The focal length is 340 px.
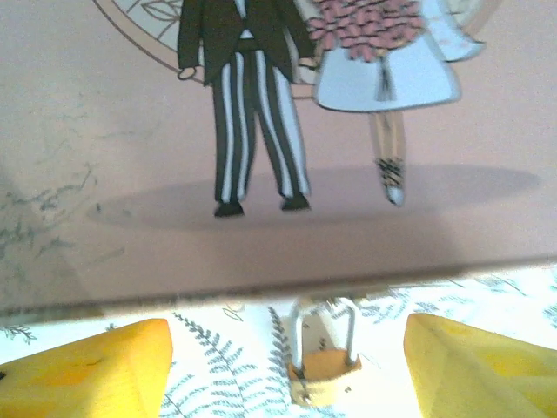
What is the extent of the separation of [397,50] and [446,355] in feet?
0.233

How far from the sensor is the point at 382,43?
82mm

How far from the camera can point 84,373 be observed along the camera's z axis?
0.229 feet

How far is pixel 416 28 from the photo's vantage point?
0.082 m

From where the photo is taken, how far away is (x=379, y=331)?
160 millimetres

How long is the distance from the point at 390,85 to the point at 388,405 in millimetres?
144

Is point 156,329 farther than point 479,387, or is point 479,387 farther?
point 156,329

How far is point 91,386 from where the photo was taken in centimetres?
6.1

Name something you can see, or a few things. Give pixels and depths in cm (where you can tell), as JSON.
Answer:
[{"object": "pink picture tin", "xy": [130, 158]}, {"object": "brass padlock", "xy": [325, 372], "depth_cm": 14.0}]

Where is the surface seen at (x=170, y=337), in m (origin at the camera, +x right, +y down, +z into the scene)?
(-0.031, 0.036, 0.094)

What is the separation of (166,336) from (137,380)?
18 mm

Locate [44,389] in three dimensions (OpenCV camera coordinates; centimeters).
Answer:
(-4.3, 3.2, 6.0)

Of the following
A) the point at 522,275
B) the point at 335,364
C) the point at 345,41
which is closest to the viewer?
the point at 345,41

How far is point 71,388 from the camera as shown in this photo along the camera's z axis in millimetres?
61

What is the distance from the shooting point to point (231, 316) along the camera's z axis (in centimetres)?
15.5

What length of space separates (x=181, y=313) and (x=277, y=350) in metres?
0.047

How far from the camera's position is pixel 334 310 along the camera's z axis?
0.159m

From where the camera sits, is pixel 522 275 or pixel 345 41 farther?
pixel 522 275
